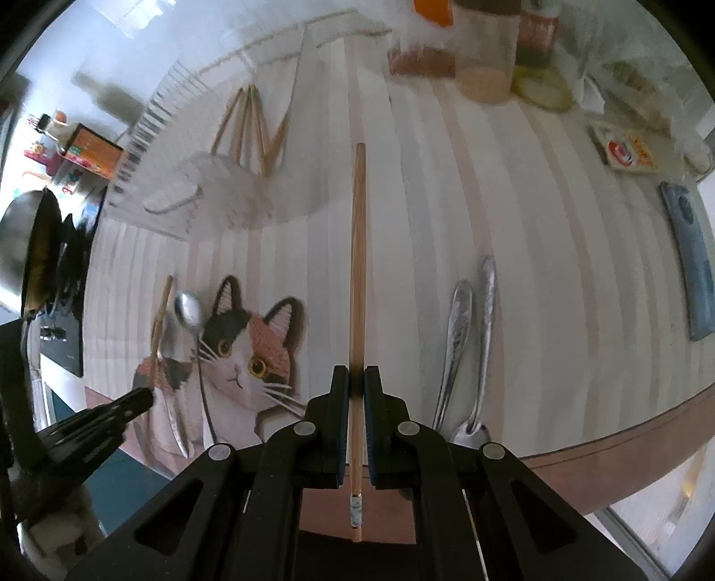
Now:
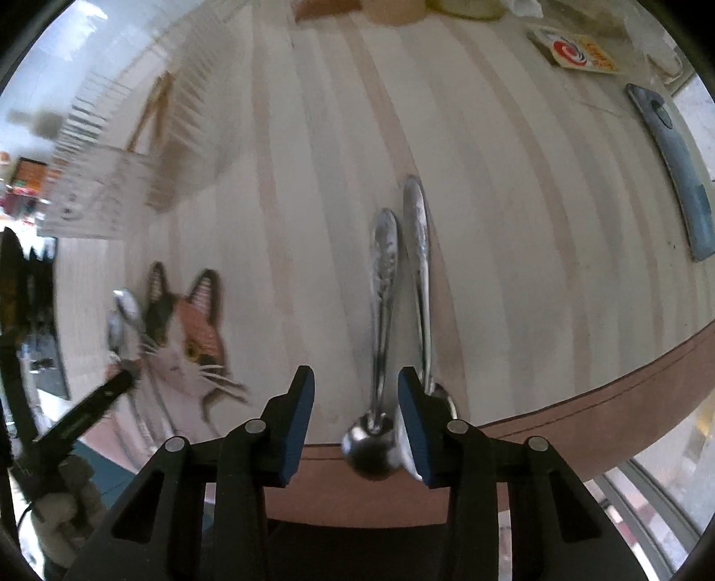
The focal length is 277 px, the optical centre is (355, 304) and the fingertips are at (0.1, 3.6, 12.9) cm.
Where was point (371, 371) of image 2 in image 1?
[436, 409]
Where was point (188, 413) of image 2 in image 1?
[239, 424]
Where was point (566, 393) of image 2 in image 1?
[576, 440]
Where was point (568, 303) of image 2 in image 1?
[587, 370]
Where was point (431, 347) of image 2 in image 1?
[484, 394]
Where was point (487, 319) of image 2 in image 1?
[527, 377]
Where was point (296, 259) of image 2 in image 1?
[382, 307]
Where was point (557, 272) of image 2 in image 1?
[582, 345]
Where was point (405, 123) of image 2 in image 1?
[488, 206]
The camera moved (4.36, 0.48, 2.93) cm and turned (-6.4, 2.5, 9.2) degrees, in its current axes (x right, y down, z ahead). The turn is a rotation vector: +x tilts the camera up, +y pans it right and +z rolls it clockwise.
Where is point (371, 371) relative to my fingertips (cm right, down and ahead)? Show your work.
Same point in image 1: (436, 409)
Lens distortion: too large to triangulate
Depth ≈ 14.7 cm
Right of the camera = (x − centre x) × depth / focal length = (371 − 355) × 14.7 / 277 = 0.8 cm
Down from the camera = (y − centre y) × depth / focal length = (371 − 304) × 14.7 / 277 = 3.6 cm
From the fingertips = (right, down, depth) − fingertips = (0.8, 3.6, 14.7) − (0.1, 3.6, 12.9) = (0.7, 0.0, 1.8) cm
Between the fingers? no
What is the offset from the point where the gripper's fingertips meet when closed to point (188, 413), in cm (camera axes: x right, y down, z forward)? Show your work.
Same point in image 1: (239, 424)
Lens distortion: too large to triangulate
Depth ≈ 18.3 cm
Right of the camera ≈ -13.7 cm
Down from the camera ≈ 9.0 cm
From the fingertips = (right, down, depth) − fingertips = (-13.7, 9.0, 18.3) − (0.1, 3.6, 12.9) = (-13.8, 5.4, 5.4) cm
Between the fingers? no
